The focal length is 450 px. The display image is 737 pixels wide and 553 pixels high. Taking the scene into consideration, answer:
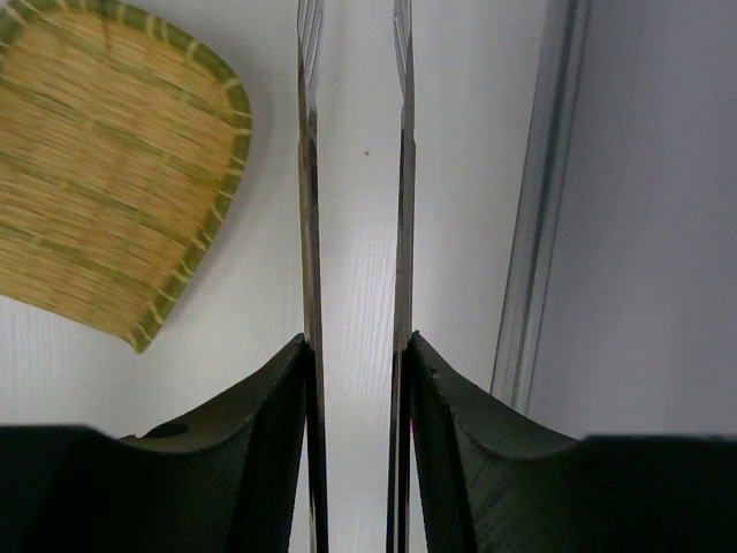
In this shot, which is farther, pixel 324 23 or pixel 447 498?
pixel 324 23

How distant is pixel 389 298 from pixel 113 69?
9.66 inches

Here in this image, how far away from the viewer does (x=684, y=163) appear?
0.248m

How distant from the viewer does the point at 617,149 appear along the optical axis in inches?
11.88

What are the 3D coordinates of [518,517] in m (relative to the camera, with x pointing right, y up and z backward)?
(0.018, -0.028, -0.052)

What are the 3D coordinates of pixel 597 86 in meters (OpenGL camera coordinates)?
(0.167, 0.141, -0.326)

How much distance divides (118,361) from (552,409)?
34.9cm

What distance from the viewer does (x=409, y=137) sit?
12.85 inches

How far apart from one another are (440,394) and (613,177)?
0.910 ft

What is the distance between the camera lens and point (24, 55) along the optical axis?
0.276 m

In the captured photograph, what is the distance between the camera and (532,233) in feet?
1.147

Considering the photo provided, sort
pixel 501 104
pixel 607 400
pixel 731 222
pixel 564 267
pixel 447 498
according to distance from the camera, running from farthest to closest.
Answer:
pixel 564 267 > pixel 501 104 > pixel 607 400 > pixel 731 222 > pixel 447 498

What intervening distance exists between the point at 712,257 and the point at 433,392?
8.36 inches

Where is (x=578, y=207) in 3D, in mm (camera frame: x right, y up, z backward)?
(158, 54, -338)

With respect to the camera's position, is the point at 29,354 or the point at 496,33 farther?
the point at 29,354

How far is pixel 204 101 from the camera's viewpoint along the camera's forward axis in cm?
29.4

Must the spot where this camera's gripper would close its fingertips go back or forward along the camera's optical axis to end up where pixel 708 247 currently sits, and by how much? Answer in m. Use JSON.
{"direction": "forward", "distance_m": 0.081}

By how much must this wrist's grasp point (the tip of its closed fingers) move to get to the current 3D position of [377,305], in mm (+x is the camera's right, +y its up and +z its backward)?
(11, 0, -203)

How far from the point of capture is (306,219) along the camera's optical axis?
1.093ft

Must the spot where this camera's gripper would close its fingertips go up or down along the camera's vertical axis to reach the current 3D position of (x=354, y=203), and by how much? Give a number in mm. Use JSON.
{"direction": "up", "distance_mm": 77}

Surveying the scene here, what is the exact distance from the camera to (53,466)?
3.2cm

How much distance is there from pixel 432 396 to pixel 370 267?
0.825ft

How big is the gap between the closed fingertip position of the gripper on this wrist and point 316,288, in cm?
20.0

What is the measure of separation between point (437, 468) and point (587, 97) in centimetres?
33.1

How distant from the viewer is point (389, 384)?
0.367m

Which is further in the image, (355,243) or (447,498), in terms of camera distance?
(355,243)

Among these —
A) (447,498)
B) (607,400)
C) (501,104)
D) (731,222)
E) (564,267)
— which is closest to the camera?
(447,498)
